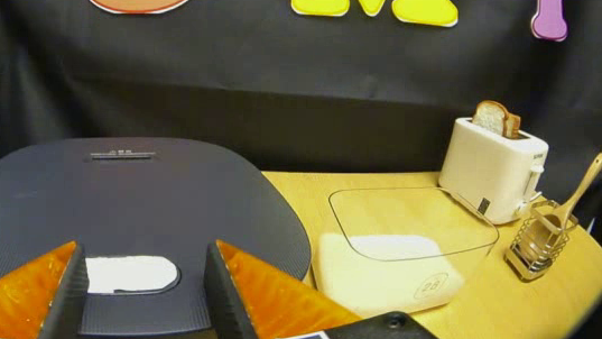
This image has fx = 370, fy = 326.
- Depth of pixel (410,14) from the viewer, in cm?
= 59.8
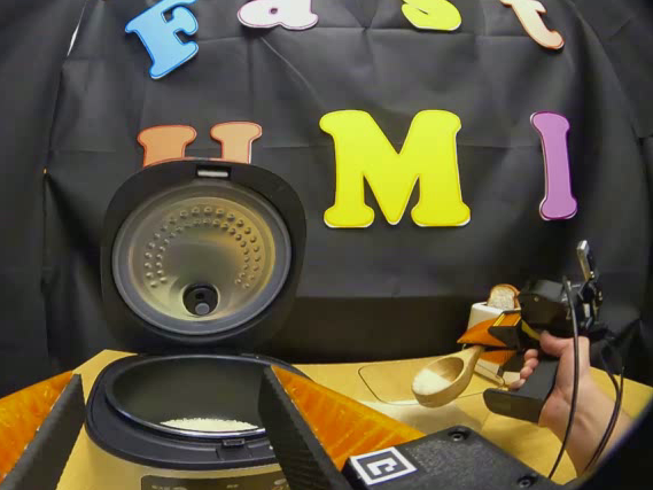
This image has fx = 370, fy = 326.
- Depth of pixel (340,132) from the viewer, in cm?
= 79.7
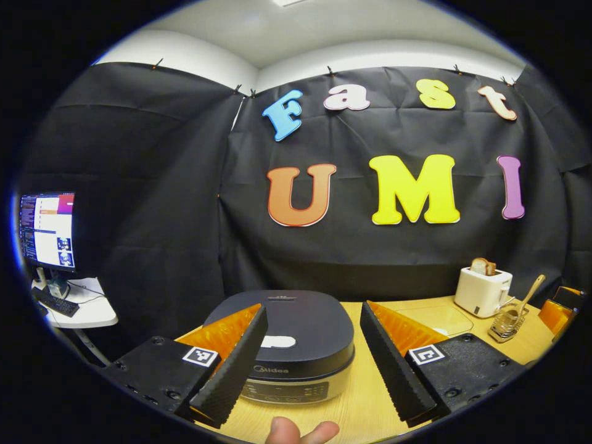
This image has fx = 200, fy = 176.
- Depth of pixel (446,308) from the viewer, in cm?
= 44.8
